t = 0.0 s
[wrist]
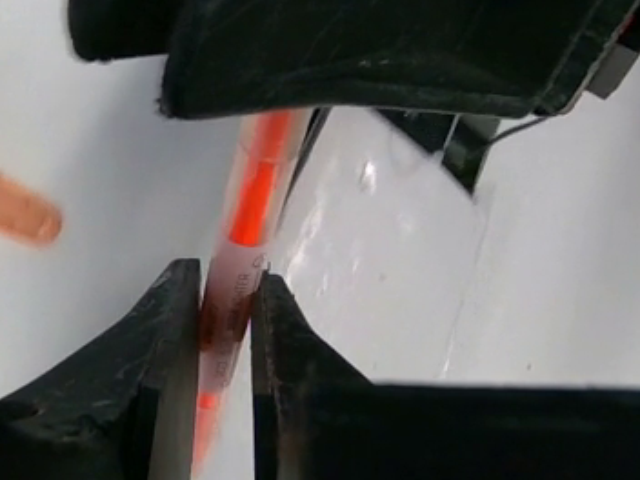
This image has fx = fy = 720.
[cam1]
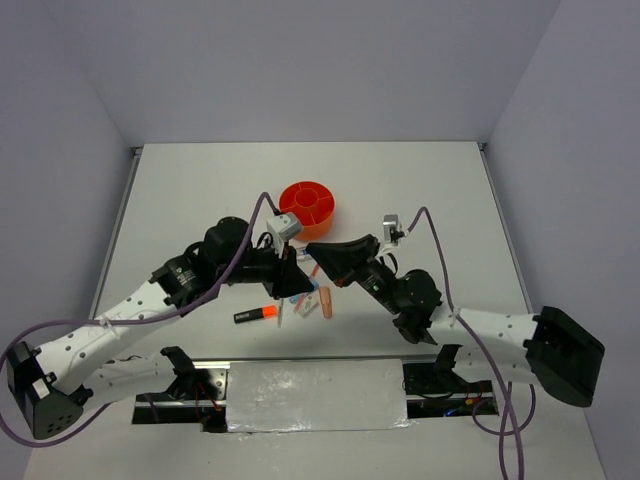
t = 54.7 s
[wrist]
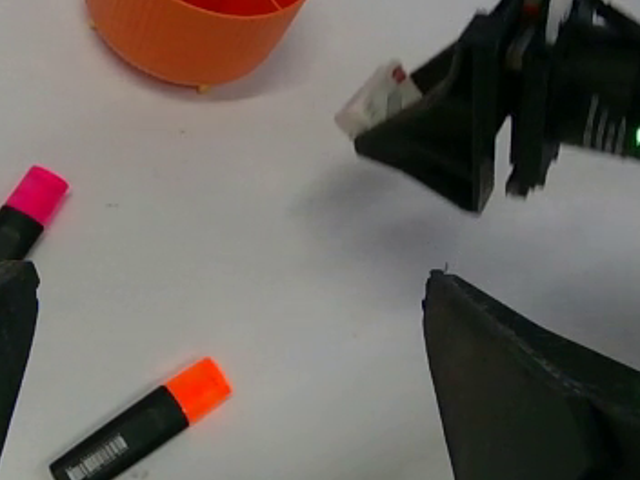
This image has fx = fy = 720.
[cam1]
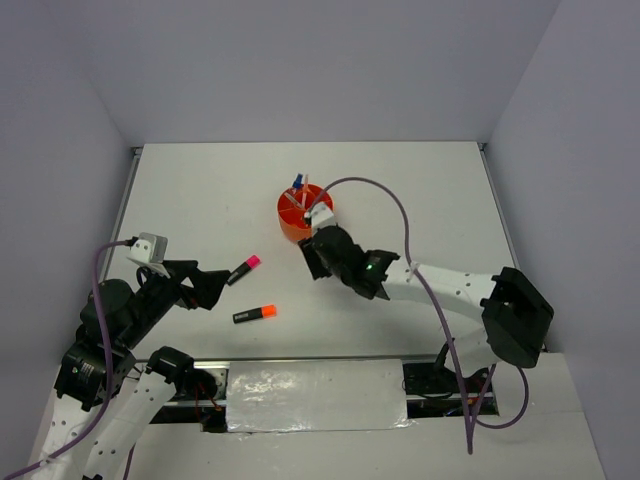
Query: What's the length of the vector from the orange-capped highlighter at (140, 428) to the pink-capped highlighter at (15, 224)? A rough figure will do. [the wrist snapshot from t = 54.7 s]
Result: 13 cm.
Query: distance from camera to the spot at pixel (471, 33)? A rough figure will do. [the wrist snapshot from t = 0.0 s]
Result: 12 cm.
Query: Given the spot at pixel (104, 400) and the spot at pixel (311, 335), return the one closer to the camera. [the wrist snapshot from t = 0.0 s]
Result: The spot at pixel (104, 400).
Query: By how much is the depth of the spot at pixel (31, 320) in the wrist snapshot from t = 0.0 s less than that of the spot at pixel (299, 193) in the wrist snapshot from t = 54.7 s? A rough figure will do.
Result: 16 cm.
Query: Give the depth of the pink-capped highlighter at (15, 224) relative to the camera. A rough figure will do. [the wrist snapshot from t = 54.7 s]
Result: 39 cm.
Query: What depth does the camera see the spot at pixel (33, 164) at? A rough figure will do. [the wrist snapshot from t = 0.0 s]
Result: 35 cm.
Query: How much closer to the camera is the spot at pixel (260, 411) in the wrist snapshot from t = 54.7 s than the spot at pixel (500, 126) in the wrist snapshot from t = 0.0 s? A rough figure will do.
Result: 11 cm.
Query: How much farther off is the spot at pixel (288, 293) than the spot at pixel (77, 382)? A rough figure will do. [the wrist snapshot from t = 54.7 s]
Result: 8 cm.
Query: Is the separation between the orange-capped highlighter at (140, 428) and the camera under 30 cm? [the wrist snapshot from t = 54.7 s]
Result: No.
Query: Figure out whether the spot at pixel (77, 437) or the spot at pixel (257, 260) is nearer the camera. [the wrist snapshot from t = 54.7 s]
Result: The spot at pixel (77, 437).
